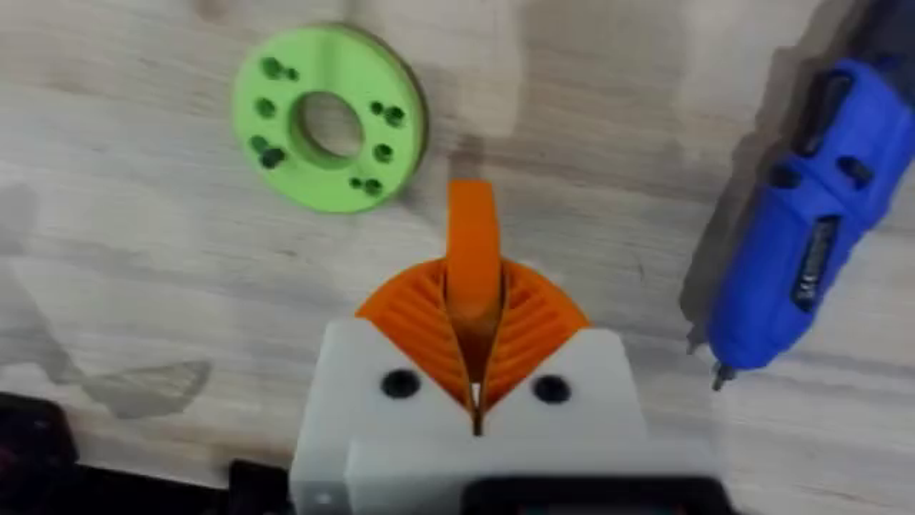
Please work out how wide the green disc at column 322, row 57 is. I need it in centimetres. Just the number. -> 8.8
